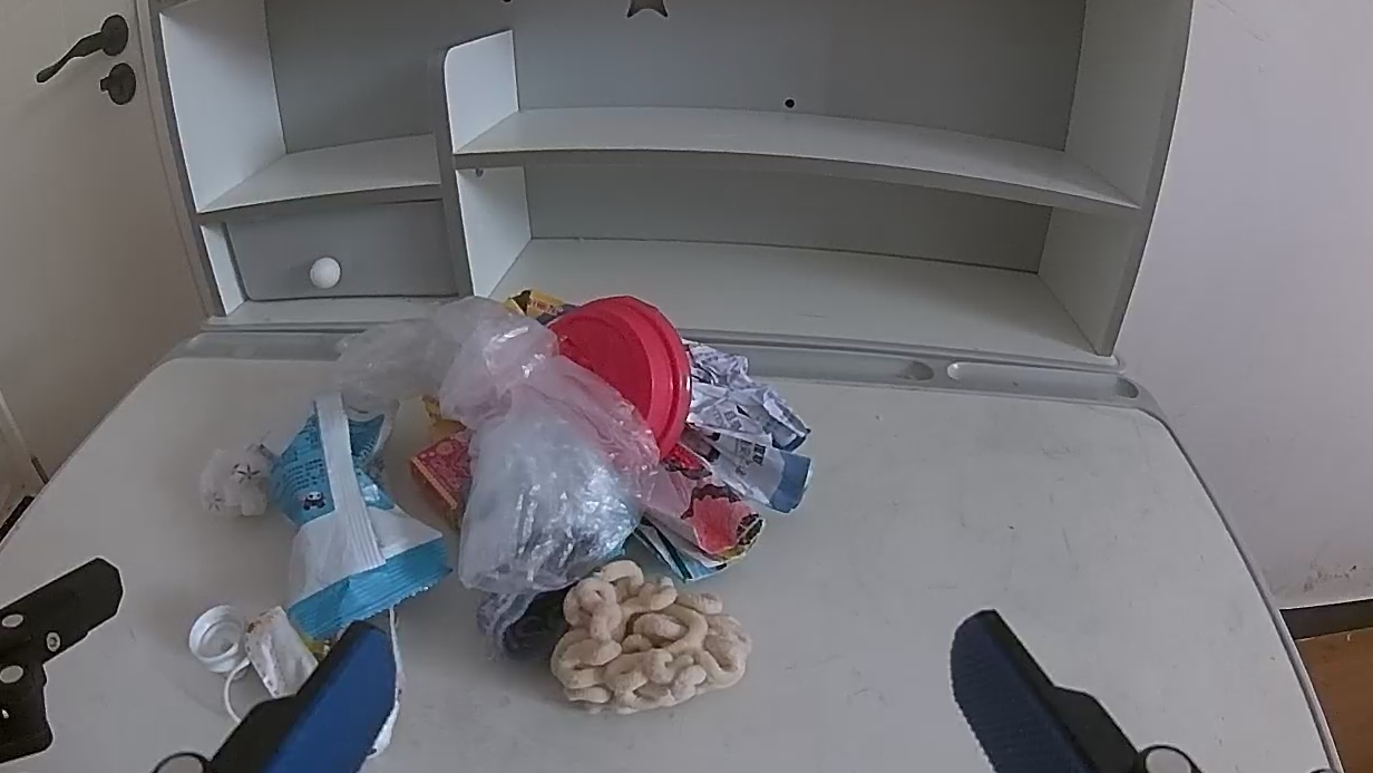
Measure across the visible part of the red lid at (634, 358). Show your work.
True size ≈ 7.0 cm
Edge pixels: (581, 304), (688, 412)
Size in the image = √((688 − 581)² + (412 − 304)²) = 152 px
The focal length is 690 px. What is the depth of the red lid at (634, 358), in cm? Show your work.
Depth = focal length × true size / size in the image = 690 × 7.0 / 152 = 31.8 cm
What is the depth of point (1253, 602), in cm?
26.4
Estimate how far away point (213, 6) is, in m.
0.399
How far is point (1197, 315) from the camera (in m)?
0.599
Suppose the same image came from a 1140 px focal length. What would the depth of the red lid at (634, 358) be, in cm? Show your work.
Depth = focal length × true size / size in the image = 1140 × 7.0 / 152 = 52.5 cm
